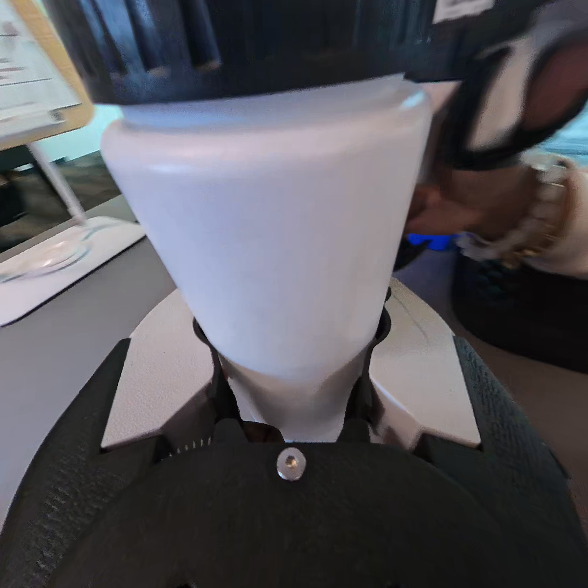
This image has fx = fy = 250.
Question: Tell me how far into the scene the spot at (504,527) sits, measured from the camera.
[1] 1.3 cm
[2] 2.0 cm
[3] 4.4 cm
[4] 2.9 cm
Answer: 3

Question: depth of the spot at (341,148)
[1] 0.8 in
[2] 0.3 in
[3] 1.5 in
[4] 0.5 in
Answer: 3

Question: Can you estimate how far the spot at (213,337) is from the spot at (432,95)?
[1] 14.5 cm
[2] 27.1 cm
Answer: 1

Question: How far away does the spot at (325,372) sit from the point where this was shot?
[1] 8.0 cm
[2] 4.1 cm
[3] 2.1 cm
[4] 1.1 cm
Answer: 1

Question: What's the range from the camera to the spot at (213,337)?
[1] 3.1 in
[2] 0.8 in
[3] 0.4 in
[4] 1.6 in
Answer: 1

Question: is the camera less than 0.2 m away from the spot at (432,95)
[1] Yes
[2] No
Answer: 1

